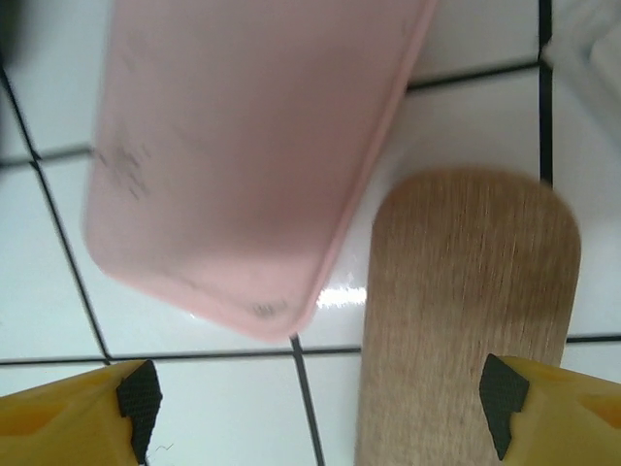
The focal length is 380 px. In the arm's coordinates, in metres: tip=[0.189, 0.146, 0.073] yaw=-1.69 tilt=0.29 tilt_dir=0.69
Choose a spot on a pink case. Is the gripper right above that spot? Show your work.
Pink case: at (252, 146)
Where the gripper would land: (350, 281)
Error right in the picture: about -0.029 m
Error up in the picture: about 0.054 m
Picture right, in the arm's axes = (cos(yaw), sin(yaw)) = (cos(-1.69), sin(-1.69)) = (-0.119, -0.993)
Picture up, in the arm's axes = (-sin(yaw), cos(yaw)) = (0.993, -0.119)
Move = error right * picture right + error up * picture up = -0.029 * (-0.119, -0.993) + 0.054 * (0.993, -0.119) = (0.057, 0.022) m
Goal = tip + move = (0.189, 0.146) + (0.057, 0.022) = (0.246, 0.168) m
Length of the move = sqrt(0.057^2 + 0.022^2) = 0.061 m
Lined up (within 0.02 m)? 0.061 >= 0.02, so no
